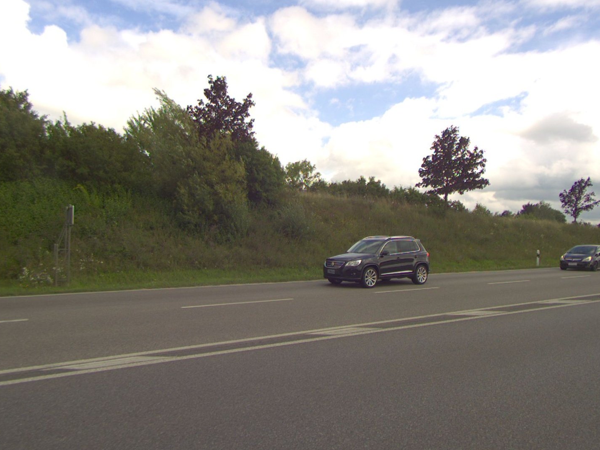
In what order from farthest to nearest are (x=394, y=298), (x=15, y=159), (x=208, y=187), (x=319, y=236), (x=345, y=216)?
(x=345, y=216)
(x=319, y=236)
(x=208, y=187)
(x=15, y=159)
(x=394, y=298)

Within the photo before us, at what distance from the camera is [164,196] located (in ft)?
64.6

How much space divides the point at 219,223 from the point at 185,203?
1875 millimetres

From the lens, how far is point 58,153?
17846 mm

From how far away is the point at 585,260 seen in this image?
2520cm

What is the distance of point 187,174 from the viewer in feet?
65.2

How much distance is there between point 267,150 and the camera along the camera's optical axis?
2493 centimetres

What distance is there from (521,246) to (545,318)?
29.0 metres

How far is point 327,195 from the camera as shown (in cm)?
2929

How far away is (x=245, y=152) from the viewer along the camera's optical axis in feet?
73.3

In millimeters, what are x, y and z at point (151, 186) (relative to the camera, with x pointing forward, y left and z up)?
(19910, 7340, 1832)

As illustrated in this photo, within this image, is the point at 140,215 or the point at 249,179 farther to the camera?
the point at 249,179

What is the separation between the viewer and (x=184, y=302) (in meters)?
9.17

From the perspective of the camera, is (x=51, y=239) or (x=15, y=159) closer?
(x=51, y=239)

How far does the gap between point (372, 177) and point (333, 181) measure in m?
3.95

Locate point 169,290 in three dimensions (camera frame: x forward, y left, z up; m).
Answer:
(10.93, 3.54, -1.73)

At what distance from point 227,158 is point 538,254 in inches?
1058

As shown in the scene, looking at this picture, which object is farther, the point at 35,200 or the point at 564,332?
the point at 35,200

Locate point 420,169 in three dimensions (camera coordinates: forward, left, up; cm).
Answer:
(3466, -968, 430)

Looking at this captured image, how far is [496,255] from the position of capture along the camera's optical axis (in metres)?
31.2

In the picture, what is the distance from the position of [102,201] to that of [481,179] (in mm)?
26890

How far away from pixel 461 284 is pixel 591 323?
20.5 ft

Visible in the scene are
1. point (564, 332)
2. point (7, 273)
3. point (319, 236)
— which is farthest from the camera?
point (319, 236)
